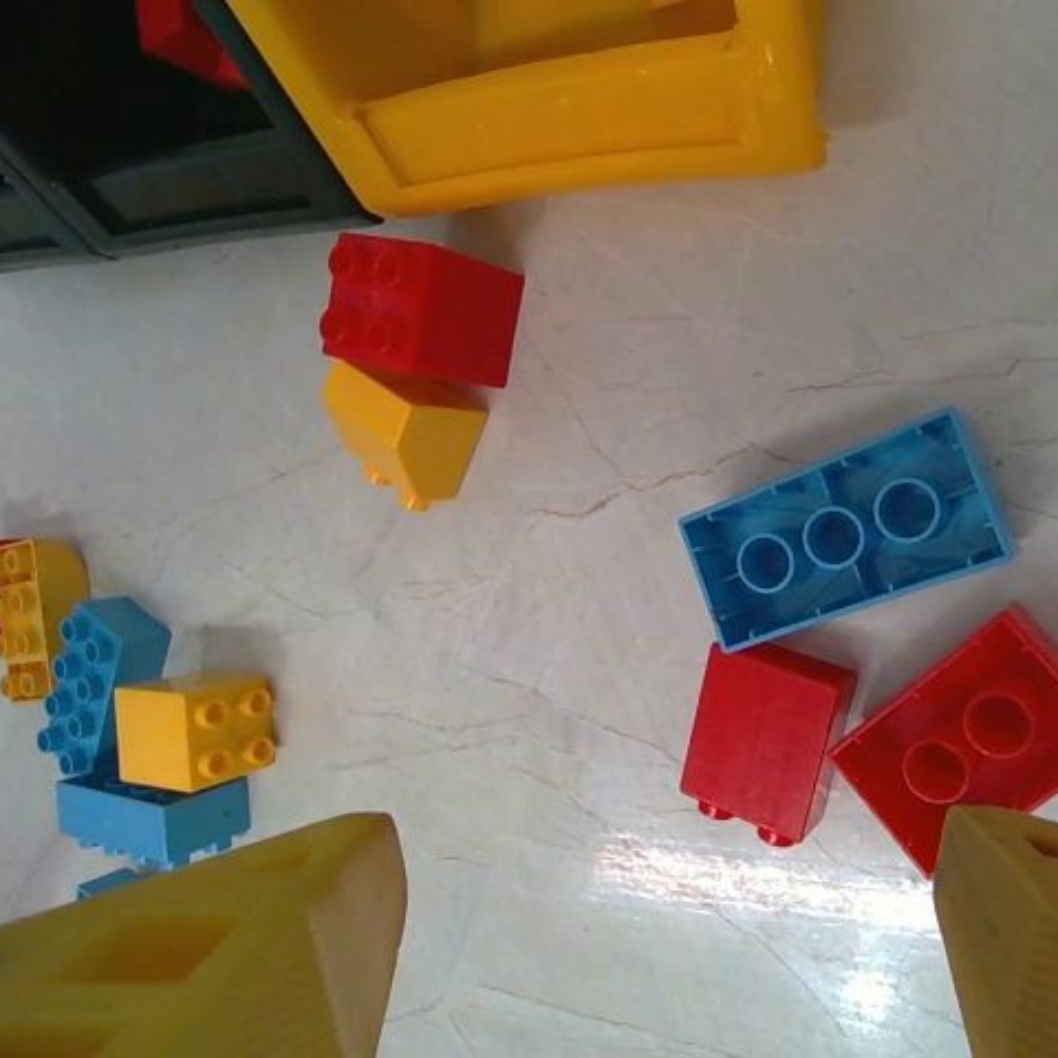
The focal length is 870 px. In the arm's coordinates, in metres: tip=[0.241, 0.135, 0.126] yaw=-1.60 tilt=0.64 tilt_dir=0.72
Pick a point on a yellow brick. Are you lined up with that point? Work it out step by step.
Yellow brick: at (195, 732)
Where the gripper would land if lowered vertically: (878, 697)
Gap right in the picture ≈ -0.214 m
Gap up in the picture ≈ -0.027 m
Picture right, in the arm's axes = (cos(yaw), sin(yaw)) = (cos(-1.60), sin(-1.60)) = (-0.029, -1.000)
Picture up, in the arm's axes = (-sin(yaw), cos(yaw)) = (1.000, -0.029)
Move = gap right · picture right + gap up · picture up = -0.214 · (-0.029, -1.000) + (-0.027) · (1.000, -0.029) = (-0.021, 0.215) m
New position = tip + move = (0.241, 0.135) + (-0.021, 0.215) = (0.220, 0.350) m
Distance to move = √((-0.021)² + 0.215²) = 0.216 m
Lined up (within 0.02 m)? 0.216 ≥ 0.02, so no
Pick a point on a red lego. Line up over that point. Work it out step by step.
Red lego: at (1003, 726)
Where the gripper would land if lowered vertically: (878, 697)
Gap right in the picture ≈ 0.024 m
Gap up in the picture ≈ -0.004 m
Picture right, in the arm's axes = (cos(yaw), sin(yaw)) = (cos(-1.60), sin(-1.60)) = (-0.029, -1.000)
Picture up, in the arm's axes = (-sin(yaw), cos(yaw)) = (1.000, -0.029)
Move = gap right · picture right + gap up · picture up = 0.024 · (-0.029, -1.000) + (-0.004) · (1.000, -0.029) = (-0.005, -0.024) m
New position = tip + move = (0.241, 0.135) + (-0.005, -0.024) = (0.236, 0.111) m
Distance to move = √((-0.005)² + (-0.024)²) = 0.025 m
Lined up already (within 0.02 m)? 0.025 ≥ 0.02, so no
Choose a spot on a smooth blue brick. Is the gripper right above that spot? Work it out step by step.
Smooth blue brick: at (891, 519)
Where the gripper would land if lowered vertically: (878, 697)
Gap right in the picture ≈ 0.004 m
Gap up in the picture ≈ 0.036 m
Picture right, in the arm's axes = (cos(yaw), sin(yaw)) = (cos(-1.60), sin(-1.60)) = (-0.029, -1.000)
Picture up, in the arm's axes = (-sin(yaw), cos(yaw)) = (1.000, -0.029)
Move = gap right · picture right + gap up · picture up = 0.004 · (-0.029, -1.000) + 0.036 · (1.000, -0.029) = (0.036, -0.005) m
New position = tip + move = (0.241, 0.135) + (0.036, -0.005) = (0.277, 0.130) m
Distance to move = √(0.036² + (-0.005)²) = 0.036 m
Lined up (within 0.02 m)? 0.036 ≥ 0.02, so no
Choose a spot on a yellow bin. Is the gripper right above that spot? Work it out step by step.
Yellow bin: at (446, 104)
Where the gripper would land if lowered vertically: (878, 697)
Gap right in the picture ≈ -0.089 m
Gap up in the picture ≈ 0.132 m
Picture right, in the arm's axes = (cos(yaw), sin(yaw)) = (cos(-1.60), sin(-1.60)) = (-0.029, -1.000)
Picture up, in the arm's axes = (-sin(yaw), cos(yaw)) = (1.000, -0.029)
Move = gap right · picture right + gap up · picture up = -0.089 · (-0.029, -1.000) + 0.132 · (1.000, -0.029) = (0.135, 0.085) m
New position = tip + move = (0.241, 0.135) + (0.135, 0.085) = (0.376, 0.220) m
Distance to move = √(0.135² + 0.085²) = 0.160 m
Lined up (within 0.02 m)? 0.160 ≥ 0.02, so no
